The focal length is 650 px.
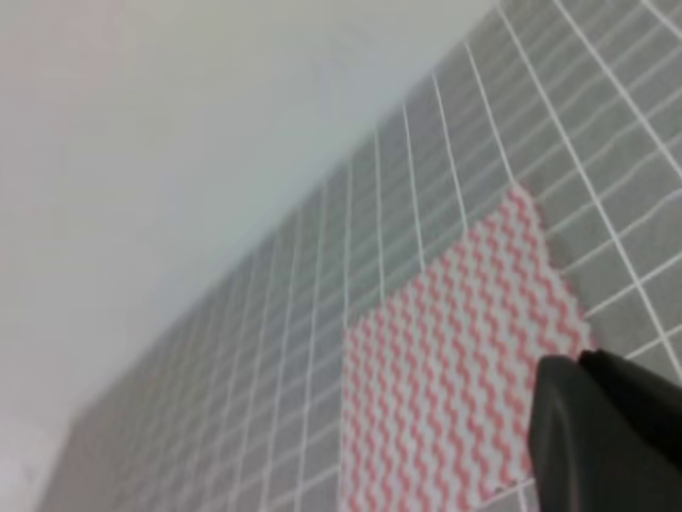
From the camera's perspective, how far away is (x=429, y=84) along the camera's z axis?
0.715 m

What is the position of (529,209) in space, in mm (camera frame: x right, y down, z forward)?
(143, -47, 467)

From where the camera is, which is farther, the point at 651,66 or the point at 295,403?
the point at 295,403

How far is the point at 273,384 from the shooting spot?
62.6cm

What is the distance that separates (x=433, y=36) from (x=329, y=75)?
4.58 inches

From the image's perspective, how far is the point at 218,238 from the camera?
2.834 ft

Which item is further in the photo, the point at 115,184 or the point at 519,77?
the point at 115,184

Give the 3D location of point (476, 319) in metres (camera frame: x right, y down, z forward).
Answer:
(0.102, 0.031, 0.448)

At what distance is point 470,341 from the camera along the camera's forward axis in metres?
0.441

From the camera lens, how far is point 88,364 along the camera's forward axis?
103.0cm

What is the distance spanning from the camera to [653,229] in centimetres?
37.4

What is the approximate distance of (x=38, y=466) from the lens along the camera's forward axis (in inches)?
45.01

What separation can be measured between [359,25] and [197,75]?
0.184 meters

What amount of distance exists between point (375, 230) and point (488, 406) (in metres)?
0.272

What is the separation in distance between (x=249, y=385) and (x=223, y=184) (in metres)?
0.271

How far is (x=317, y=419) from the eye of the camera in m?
0.531

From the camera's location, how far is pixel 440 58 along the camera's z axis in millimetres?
701

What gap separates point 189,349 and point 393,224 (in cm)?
39.5

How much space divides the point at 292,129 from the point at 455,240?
1.028ft

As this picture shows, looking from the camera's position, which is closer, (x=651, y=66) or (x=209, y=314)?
(x=651, y=66)

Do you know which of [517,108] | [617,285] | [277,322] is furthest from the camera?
[277,322]

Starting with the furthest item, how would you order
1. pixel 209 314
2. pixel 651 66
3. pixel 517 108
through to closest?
pixel 209 314 > pixel 517 108 > pixel 651 66

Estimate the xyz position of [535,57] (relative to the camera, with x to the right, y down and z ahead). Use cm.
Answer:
(18.3, -19.4, 58.3)
